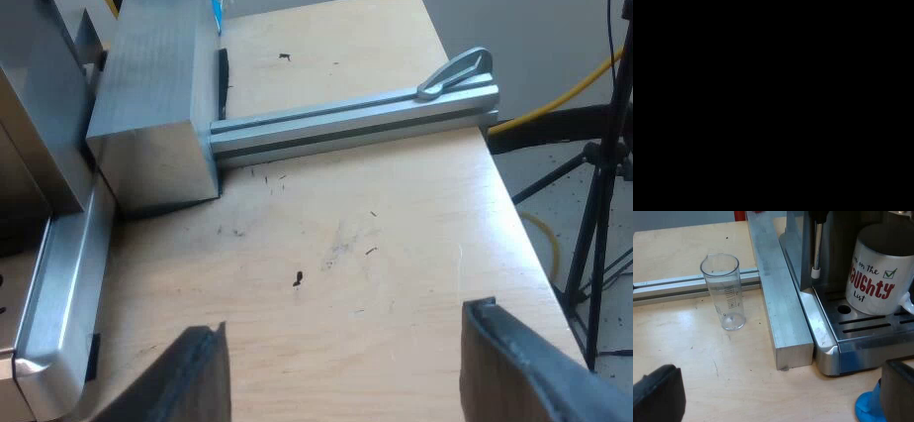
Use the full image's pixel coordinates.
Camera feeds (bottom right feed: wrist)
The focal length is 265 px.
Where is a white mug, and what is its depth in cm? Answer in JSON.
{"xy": [879, 268], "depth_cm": 31.0}
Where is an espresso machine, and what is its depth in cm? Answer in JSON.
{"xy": [826, 342], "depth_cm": 34.0}
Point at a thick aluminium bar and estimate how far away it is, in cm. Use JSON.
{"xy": [777, 299], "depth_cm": 40.2}
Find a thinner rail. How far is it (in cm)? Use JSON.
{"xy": [677, 285], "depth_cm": 45.9}
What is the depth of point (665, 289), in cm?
45.6
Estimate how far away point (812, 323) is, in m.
0.365
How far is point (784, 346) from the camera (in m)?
0.342
